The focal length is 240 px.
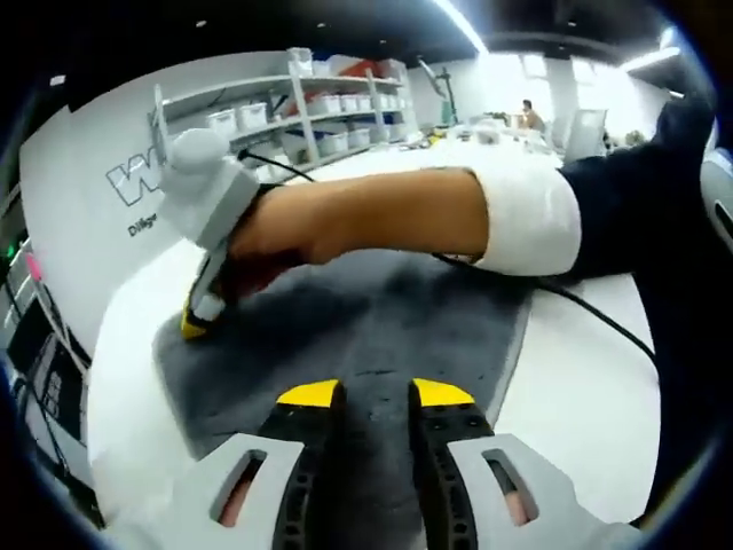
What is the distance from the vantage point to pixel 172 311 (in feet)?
0.882

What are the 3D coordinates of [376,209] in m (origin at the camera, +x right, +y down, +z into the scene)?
(0.003, -0.042, 0.154)

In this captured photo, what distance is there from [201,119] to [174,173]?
2.839 m

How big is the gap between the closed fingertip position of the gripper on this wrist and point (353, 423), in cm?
3.2

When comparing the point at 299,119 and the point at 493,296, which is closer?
the point at 493,296

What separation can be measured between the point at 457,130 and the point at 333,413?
5.748ft

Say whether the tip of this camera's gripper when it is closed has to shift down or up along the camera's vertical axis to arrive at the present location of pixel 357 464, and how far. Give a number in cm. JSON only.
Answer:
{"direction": "down", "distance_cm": 4.1}

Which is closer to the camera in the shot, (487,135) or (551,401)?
(551,401)

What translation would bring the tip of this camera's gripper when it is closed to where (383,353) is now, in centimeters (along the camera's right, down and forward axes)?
(1.0, 0.0, 2.6)

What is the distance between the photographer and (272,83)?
185.6cm

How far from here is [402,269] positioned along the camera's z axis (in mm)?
225

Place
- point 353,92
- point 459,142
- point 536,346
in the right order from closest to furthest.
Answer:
point 536,346
point 459,142
point 353,92

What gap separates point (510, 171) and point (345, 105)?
335.8cm

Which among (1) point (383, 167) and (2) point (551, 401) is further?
(1) point (383, 167)

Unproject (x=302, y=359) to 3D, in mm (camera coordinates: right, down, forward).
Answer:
(-47, 58, 157)

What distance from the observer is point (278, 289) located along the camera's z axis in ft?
0.789

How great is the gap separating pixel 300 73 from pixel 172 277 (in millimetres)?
2863

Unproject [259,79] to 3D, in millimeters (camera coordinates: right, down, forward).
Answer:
(-1104, -1932, 1634)

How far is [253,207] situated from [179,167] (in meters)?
0.064

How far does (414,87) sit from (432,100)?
56.4 cm

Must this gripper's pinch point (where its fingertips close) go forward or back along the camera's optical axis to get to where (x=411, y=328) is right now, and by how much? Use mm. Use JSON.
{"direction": "forward", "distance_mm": 38}

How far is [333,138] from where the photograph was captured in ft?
9.120

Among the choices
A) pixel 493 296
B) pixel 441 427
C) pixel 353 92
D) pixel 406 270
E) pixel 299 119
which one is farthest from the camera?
pixel 353 92

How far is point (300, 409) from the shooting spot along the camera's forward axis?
0.082 m

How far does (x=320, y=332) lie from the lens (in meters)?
0.176

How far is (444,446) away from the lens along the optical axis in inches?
2.45

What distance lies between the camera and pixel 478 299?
6.75 inches
